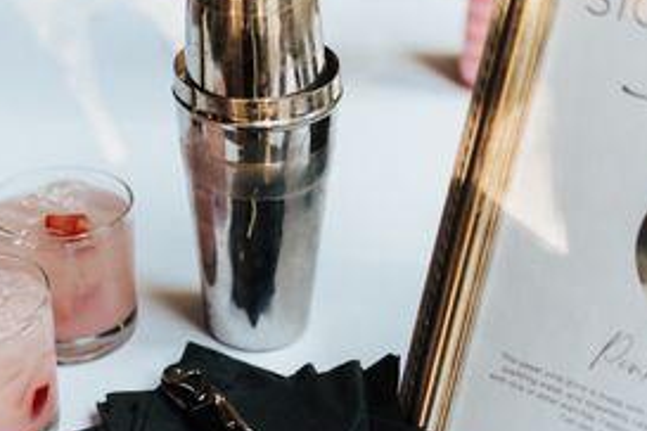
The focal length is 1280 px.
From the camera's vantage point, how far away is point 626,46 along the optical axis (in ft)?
1.95

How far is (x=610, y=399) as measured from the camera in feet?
2.05

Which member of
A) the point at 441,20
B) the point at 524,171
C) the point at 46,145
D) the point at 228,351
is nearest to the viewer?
the point at 524,171

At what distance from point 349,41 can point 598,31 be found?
1.77ft

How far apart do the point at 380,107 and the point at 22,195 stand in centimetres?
35

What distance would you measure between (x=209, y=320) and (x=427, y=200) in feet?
0.71

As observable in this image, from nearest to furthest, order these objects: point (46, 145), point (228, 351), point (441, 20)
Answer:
1. point (228, 351)
2. point (46, 145)
3. point (441, 20)

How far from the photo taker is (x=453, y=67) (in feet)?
3.59

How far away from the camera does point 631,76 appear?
60cm

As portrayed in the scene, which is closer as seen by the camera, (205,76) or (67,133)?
(205,76)

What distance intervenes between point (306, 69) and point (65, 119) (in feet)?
1.23

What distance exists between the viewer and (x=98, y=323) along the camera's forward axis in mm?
752

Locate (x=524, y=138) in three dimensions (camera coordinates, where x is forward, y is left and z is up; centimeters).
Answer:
(63, -10, 4)

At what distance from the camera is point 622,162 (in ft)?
1.99

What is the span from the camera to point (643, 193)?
61 centimetres

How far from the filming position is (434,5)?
46.9 inches

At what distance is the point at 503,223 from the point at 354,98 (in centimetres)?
42

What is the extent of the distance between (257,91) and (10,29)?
0.53 m

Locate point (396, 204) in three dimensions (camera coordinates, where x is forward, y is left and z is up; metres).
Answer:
(0.92, -0.05, 0.01)

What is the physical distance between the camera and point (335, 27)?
1.15 m

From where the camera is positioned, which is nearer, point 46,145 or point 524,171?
point 524,171

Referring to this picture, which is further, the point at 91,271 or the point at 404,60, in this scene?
the point at 404,60

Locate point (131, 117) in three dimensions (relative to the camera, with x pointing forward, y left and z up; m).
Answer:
(1.01, 0.15, 0.08)
